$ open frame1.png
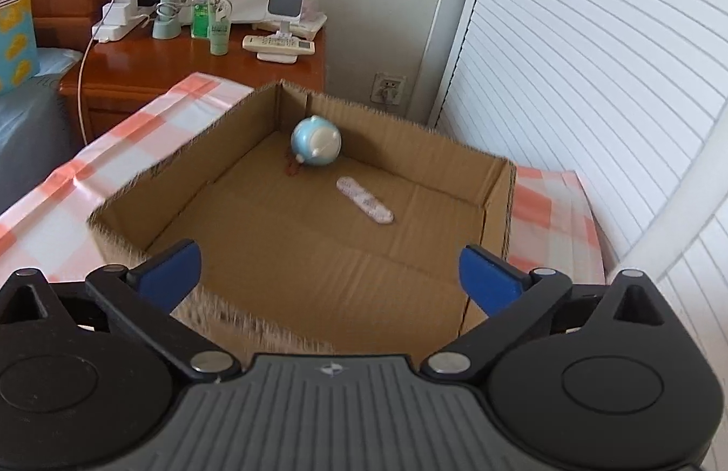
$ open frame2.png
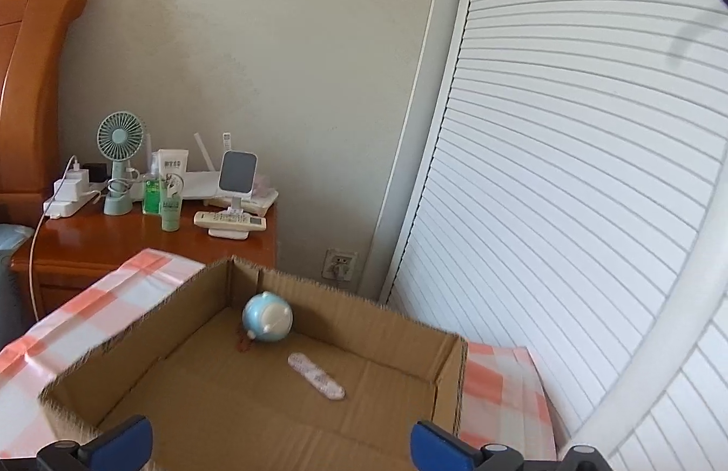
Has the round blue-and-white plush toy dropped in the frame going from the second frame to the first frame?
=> No
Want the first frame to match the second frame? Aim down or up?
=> Up
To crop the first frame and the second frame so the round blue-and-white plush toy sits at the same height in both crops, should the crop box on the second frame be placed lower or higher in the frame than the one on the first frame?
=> Lower
